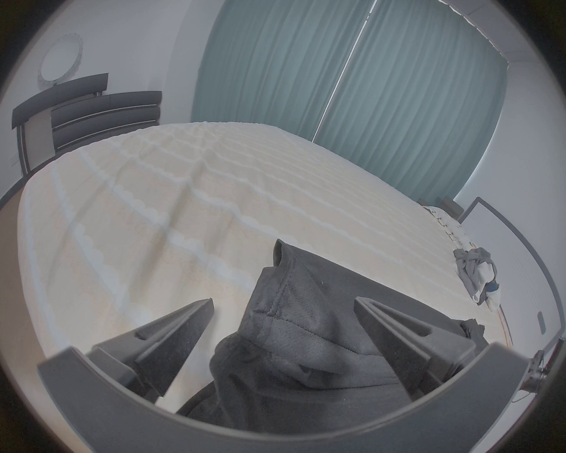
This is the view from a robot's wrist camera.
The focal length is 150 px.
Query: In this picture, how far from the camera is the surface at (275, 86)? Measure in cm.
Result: about 117.4cm
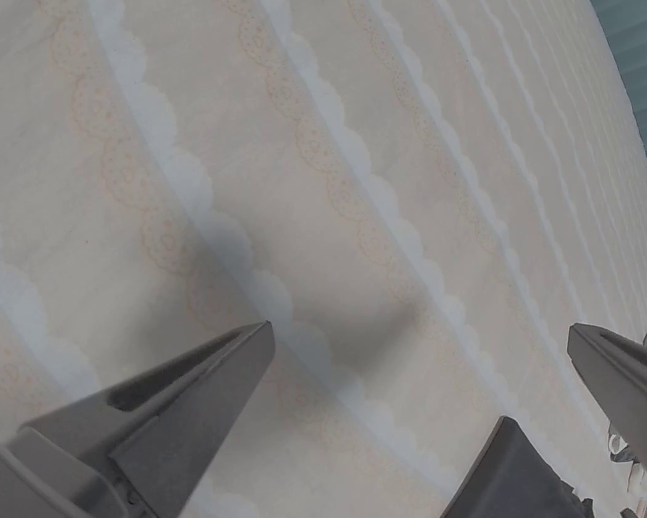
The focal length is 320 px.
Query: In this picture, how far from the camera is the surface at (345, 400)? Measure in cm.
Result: about 15.9cm
